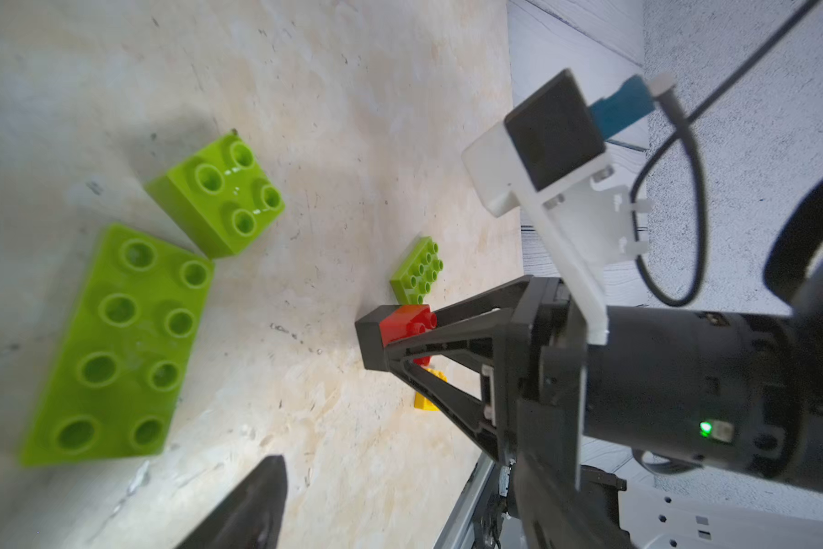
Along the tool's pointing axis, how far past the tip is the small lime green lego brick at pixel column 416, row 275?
about 154 mm
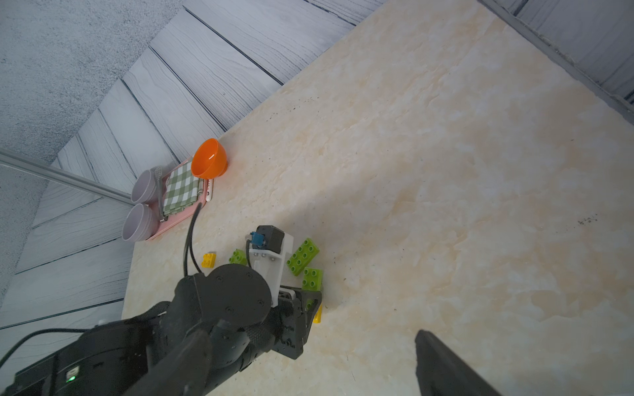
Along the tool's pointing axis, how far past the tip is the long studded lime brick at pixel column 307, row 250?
about 260 mm
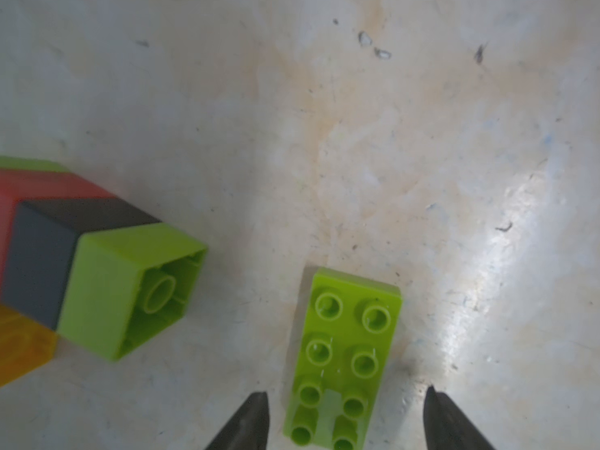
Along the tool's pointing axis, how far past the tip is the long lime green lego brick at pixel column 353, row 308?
about 10 mm
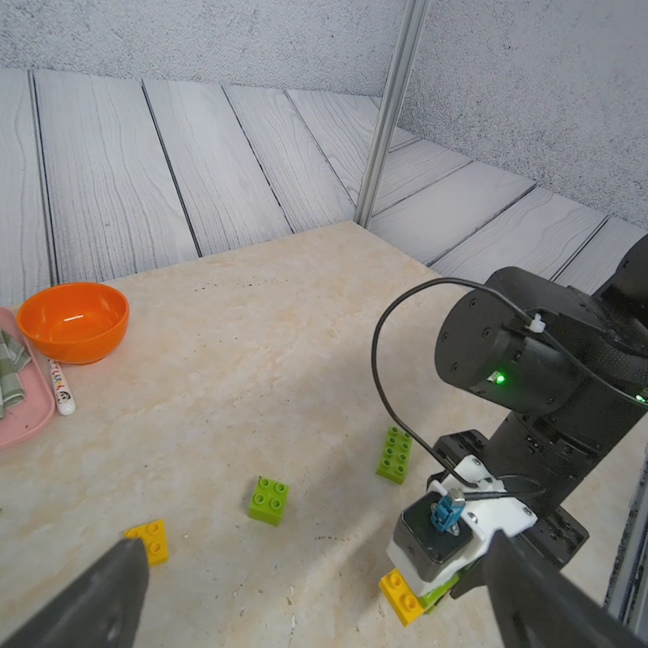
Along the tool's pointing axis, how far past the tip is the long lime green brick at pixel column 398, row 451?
about 258 mm
